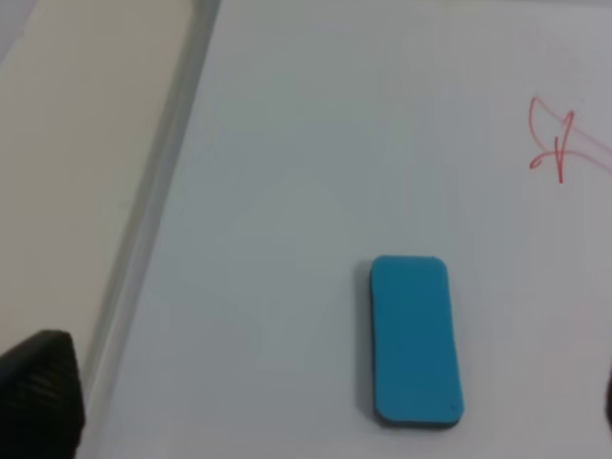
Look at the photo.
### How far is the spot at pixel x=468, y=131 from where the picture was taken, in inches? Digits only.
20.0

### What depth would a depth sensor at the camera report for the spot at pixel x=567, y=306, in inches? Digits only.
16.2

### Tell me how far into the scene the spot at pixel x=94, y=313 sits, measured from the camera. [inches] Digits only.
15.4

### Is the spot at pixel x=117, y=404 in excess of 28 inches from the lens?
No

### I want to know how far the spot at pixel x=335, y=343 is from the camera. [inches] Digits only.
15.3

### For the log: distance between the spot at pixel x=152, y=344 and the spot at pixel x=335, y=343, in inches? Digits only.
4.3

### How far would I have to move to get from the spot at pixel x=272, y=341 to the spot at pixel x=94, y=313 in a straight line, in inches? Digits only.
4.3

